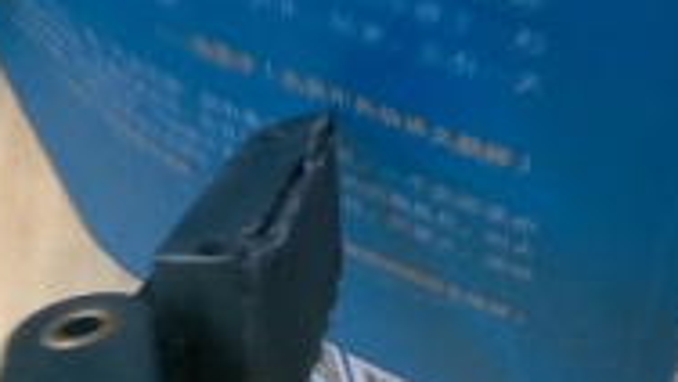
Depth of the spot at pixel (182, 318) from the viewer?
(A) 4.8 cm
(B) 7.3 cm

(B)

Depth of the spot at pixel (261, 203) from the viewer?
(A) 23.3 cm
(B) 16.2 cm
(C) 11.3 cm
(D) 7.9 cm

(D)

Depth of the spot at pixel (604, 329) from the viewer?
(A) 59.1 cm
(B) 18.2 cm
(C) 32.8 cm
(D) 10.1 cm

(D)

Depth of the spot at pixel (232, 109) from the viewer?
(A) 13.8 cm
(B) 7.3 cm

(A)

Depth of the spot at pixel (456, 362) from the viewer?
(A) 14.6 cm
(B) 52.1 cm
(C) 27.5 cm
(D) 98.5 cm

(A)

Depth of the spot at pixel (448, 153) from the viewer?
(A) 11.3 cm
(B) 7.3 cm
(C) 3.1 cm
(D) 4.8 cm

(A)

